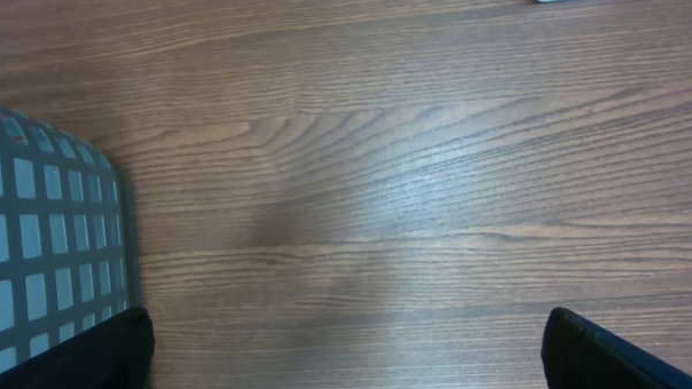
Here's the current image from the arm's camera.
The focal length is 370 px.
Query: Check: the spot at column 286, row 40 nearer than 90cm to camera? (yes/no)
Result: yes
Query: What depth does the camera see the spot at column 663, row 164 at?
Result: approximately 34.5cm
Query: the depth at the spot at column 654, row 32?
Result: approximately 35.2cm
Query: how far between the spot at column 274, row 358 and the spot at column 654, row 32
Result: approximately 47.5cm
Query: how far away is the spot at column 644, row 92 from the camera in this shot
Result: approximately 34.9cm
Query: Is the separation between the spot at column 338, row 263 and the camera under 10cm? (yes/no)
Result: no
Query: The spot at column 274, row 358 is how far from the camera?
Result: approximately 35.1cm
